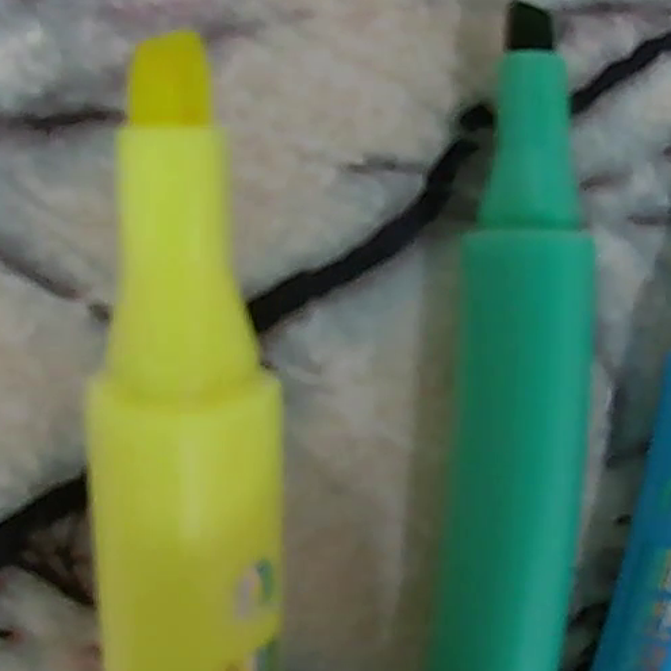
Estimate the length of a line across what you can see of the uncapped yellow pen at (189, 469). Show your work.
Real size ~ 1.5 cm
Opposite edges: (88, 469), (282, 469)
Apparent size = 282 - 88 = 194 px
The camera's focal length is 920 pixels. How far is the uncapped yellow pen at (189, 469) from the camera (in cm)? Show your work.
Distance from the camera = focal length * real size / apparent size = 920 * 1.5 / 194 = 7.1 cm
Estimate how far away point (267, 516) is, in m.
0.069
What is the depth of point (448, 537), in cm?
8.8
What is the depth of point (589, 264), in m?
0.087
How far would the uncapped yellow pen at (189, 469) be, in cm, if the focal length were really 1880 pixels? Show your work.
Distance from the camera = focal length * real size / apparent size = 1880 * 1.5 / 194 = 14.5 cm
